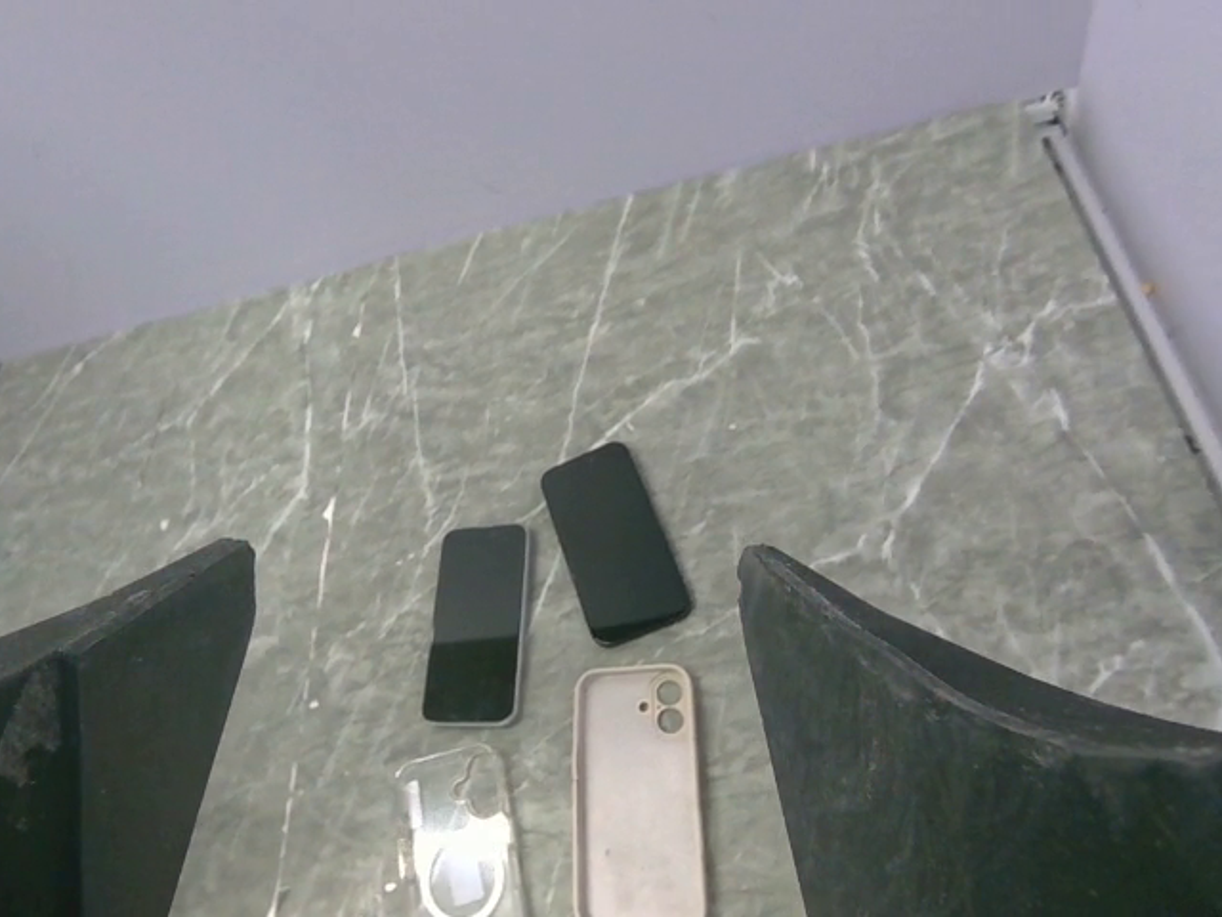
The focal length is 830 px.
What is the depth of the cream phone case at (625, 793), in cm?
50.9
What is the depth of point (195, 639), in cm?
12.4
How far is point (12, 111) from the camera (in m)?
0.72
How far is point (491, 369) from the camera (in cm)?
71.7
